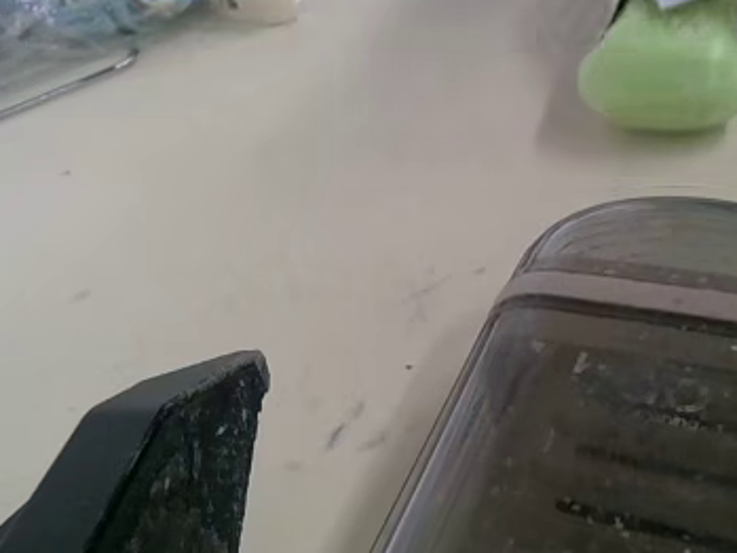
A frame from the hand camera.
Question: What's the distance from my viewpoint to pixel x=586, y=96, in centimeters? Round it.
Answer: It's roughly 23 centimeters from the lens.

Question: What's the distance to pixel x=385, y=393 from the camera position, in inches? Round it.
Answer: Roughly 7 inches from the viewpoint.

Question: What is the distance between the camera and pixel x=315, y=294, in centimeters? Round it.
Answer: The camera is 22 centimeters from pixel x=315, y=294.

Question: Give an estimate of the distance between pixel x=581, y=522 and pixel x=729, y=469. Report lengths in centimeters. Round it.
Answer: Close to 2 centimeters.

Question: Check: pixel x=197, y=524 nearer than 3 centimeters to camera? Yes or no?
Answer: no

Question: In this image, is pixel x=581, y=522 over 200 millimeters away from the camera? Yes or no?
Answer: no

